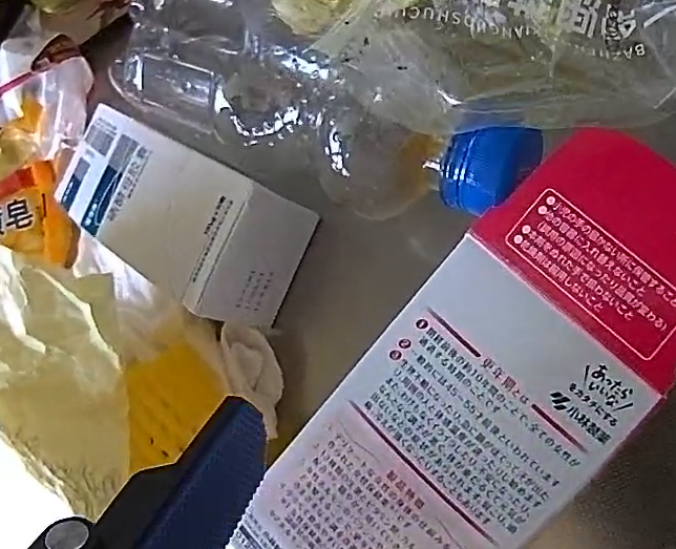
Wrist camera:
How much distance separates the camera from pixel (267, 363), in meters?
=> 0.219 m
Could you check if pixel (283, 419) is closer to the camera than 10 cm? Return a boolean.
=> false
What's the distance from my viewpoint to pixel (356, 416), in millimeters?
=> 149 mm
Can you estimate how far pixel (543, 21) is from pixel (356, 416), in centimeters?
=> 11.1 cm
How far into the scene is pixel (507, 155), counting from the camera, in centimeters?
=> 16.2 cm
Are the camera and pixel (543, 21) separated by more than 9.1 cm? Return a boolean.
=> true
